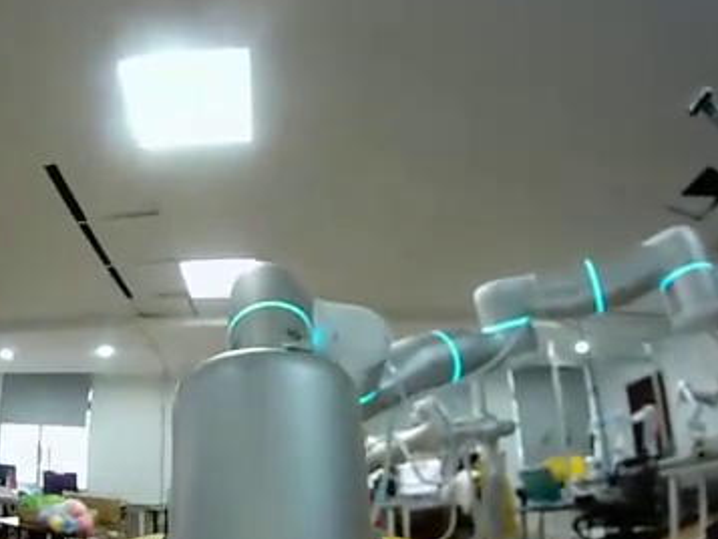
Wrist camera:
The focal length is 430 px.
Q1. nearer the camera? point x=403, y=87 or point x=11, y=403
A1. Point x=403, y=87

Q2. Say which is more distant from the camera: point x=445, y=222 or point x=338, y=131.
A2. Point x=445, y=222

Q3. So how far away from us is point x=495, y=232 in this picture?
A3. Approx. 322 centimeters

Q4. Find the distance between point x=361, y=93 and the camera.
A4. Approx. 203 centimeters

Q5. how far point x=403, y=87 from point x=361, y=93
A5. Approx. 21 centimeters

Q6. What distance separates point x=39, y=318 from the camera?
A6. Approx. 337 centimeters

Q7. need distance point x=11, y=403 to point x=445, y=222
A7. Approx. 538 centimeters

